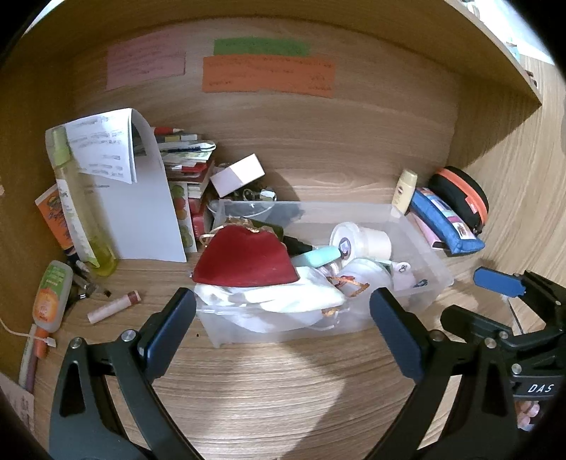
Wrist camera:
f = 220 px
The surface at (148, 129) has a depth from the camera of 15.9 centimeters.
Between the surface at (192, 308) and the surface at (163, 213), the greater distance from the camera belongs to the surface at (163, 213).
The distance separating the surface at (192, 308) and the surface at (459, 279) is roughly 39.6 centimeters.
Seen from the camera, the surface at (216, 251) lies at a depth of 16.4 centimeters.
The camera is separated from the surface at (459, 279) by 27.8 centimeters.
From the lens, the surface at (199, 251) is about 30.4 centimeters away.
